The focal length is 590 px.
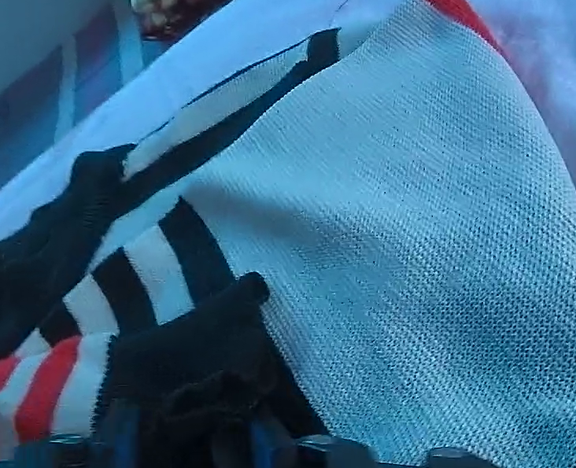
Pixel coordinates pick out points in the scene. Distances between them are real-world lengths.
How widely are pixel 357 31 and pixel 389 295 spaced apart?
0.14 metres

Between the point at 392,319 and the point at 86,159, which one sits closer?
the point at 392,319

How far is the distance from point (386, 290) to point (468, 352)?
32 millimetres

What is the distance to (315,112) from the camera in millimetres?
218

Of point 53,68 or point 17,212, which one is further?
point 53,68

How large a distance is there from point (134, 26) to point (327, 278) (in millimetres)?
1284

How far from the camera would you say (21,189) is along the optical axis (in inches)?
14.97

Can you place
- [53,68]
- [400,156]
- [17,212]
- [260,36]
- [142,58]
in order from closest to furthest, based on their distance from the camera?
[400,156] → [260,36] → [17,212] → [142,58] → [53,68]

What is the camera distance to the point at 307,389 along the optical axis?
0.16 m

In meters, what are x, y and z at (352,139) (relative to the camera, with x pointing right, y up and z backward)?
(0.023, 0.033, -0.201)

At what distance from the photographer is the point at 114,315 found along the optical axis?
0.764 ft

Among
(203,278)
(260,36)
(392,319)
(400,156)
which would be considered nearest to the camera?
(392,319)

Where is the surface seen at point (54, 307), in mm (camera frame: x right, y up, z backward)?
(-112, -35, -264)

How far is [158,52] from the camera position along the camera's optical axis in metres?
1.10

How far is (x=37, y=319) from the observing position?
0.27 m

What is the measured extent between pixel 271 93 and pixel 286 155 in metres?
0.06

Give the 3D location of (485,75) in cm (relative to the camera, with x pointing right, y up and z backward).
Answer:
(6.8, 5.3, -18.5)

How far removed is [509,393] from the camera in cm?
12.6

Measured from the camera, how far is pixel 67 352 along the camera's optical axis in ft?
0.74

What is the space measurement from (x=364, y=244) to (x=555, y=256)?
59 mm

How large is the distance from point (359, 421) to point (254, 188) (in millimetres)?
96

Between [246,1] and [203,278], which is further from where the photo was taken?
[246,1]

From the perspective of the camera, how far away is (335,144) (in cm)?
20.4
